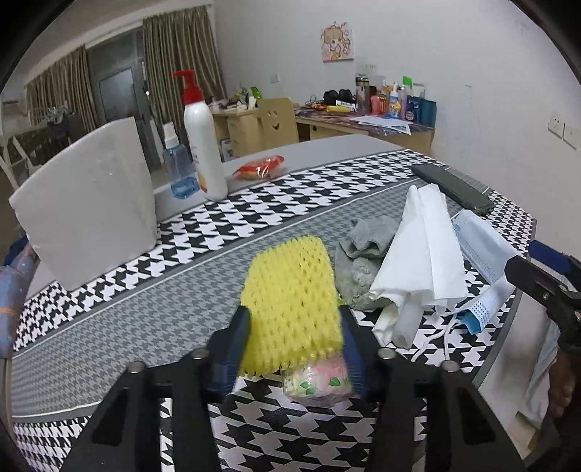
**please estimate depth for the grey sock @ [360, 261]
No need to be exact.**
7 inches from the camera.

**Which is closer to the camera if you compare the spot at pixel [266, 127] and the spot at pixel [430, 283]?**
The spot at pixel [430, 283] is in front.

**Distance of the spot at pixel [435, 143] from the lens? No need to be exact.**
Close to 35 inches.

